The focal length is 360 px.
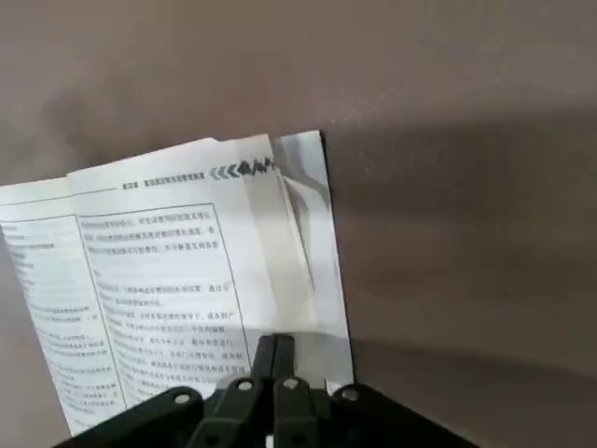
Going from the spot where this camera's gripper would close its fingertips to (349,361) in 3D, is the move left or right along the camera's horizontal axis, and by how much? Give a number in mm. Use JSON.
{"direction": "right", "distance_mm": 29}

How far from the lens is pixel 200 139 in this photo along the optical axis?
17.1 centimetres

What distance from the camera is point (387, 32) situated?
11.1cm

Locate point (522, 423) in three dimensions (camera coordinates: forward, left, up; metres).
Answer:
(0.114, -0.071, -0.063)

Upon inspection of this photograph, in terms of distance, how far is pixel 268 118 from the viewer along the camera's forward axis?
0.146 m

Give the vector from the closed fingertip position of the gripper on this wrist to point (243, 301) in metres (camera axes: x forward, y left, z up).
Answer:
(0.002, 0.016, 0.022)

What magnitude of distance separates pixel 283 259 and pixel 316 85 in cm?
6.6

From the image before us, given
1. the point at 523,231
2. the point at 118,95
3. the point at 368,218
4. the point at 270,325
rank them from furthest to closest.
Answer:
the point at 118,95
the point at 270,325
the point at 368,218
the point at 523,231

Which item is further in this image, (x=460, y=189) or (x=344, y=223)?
(x=344, y=223)

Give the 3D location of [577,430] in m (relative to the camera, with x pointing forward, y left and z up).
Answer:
(0.105, -0.081, -0.060)

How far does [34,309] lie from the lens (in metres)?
0.250

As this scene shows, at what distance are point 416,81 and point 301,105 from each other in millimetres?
43

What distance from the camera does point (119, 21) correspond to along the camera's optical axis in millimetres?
190

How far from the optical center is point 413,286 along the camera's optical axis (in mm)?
125

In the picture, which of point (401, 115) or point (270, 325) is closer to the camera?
point (401, 115)

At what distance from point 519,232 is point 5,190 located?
0.285 metres

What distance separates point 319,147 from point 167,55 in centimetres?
9.8

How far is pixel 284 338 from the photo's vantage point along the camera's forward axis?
14.5 cm

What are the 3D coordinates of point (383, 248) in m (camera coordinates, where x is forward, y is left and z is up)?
(0.129, -0.030, -0.008)

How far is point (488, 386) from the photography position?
0.118 meters

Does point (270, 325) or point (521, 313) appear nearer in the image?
point (521, 313)

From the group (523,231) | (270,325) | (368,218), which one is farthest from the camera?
(270,325)

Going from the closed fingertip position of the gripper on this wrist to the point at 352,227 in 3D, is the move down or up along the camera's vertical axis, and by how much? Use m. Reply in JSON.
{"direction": "up", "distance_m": 0.054}

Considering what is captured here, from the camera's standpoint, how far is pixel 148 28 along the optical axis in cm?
17.8

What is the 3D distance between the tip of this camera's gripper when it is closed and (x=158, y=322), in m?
0.071

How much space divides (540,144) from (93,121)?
0.795ft
